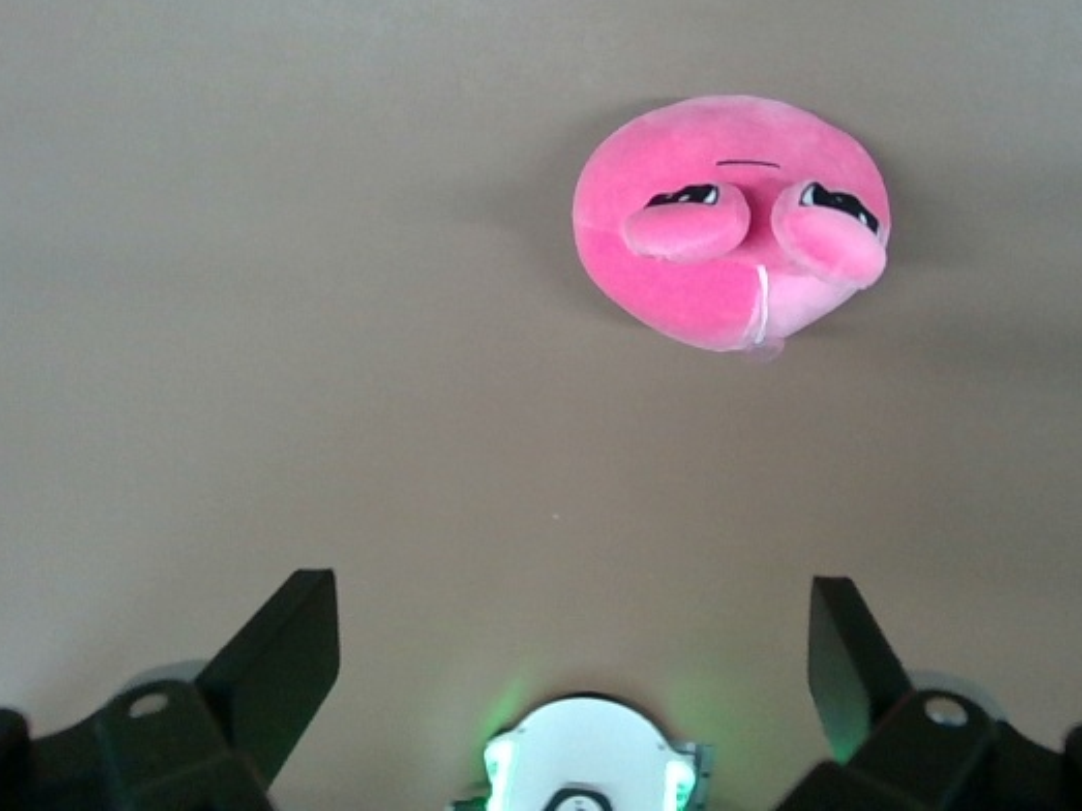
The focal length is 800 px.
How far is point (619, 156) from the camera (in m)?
0.460
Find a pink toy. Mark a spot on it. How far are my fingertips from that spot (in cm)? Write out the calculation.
Where the fingertips would meet: pixel (574, 626), depth: about 16.4 cm
Pink toy: pixel (731, 216), depth: about 37.1 cm
Ahead = object depth - fingertip depth = 37.1 - 16.4 = 20.7 cm
Right of the fingertips: about 6.0 cm
Down from the fingertips: about -11.2 cm
Total distance = sqrt(ahead^2 + right^2 + down^2) = sqrt(20.7^2 + 6.0^2 + (-11.2)^2) = 24.3 cm
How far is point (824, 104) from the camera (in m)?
0.520
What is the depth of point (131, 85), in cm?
55.4
